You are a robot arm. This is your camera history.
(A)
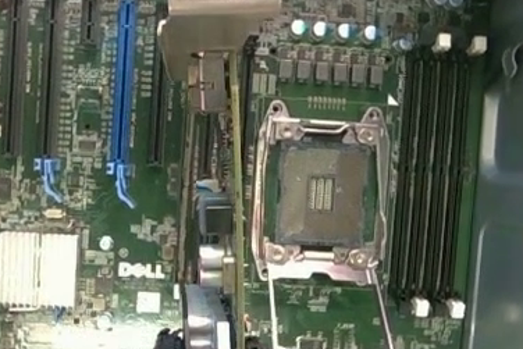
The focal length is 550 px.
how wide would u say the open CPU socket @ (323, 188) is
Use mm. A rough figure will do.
76 millimeters

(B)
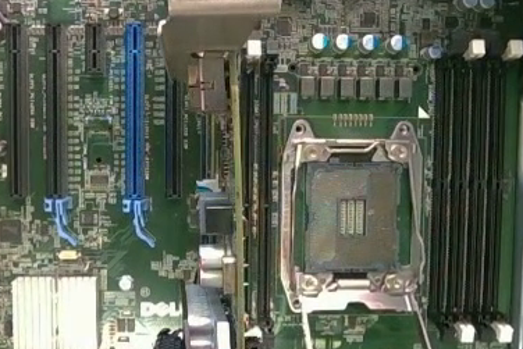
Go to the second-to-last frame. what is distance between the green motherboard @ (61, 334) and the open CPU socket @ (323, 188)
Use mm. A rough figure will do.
173 millimeters

